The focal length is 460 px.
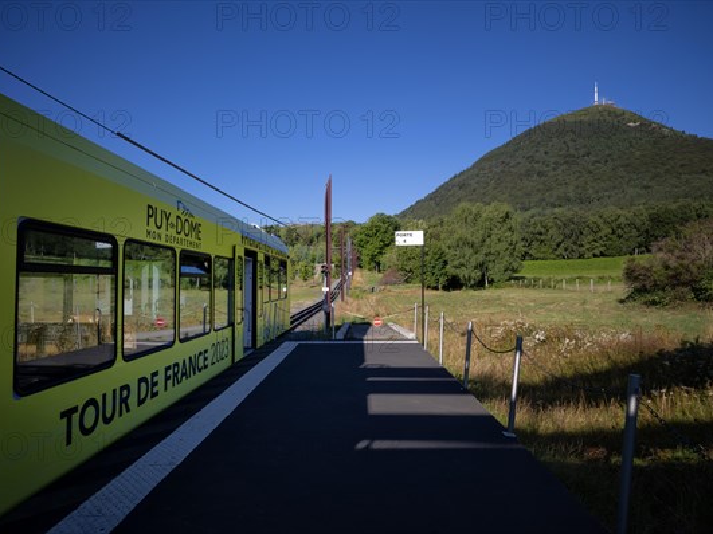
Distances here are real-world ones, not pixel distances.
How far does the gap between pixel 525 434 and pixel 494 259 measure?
51.4 m

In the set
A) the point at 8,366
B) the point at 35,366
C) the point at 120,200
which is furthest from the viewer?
the point at 120,200

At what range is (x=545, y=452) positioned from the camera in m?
5.23

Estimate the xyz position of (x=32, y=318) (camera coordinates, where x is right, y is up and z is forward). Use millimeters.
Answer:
(-2658, -425, 3745)

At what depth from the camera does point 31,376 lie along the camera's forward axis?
3.65 meters

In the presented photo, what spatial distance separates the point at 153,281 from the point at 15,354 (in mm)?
2520

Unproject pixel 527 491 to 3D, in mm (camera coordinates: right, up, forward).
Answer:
(1391, -1837, 3800)

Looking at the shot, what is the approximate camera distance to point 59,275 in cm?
431

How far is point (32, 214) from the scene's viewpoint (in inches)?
137

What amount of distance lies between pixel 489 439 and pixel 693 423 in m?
3.85

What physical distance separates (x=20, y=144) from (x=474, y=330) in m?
13.4

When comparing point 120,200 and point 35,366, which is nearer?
point 35,366

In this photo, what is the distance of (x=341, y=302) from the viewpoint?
30236 mm

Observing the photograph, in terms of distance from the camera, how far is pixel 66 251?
12.9 feet

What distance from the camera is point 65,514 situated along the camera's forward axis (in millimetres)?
3306

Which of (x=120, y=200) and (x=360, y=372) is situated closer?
(x=120, y=200)

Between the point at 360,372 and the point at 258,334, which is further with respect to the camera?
the point at 258,334

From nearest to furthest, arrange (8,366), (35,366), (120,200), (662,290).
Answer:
(8,366) < (35,366) < (120,200) < (662,290)

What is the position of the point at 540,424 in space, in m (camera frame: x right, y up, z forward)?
(2.57, -2.21, 6.51)

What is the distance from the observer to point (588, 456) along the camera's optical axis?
17.9ft

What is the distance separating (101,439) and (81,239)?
6.40ft

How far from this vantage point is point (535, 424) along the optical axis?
647 centimetres

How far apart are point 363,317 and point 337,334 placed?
7275mm
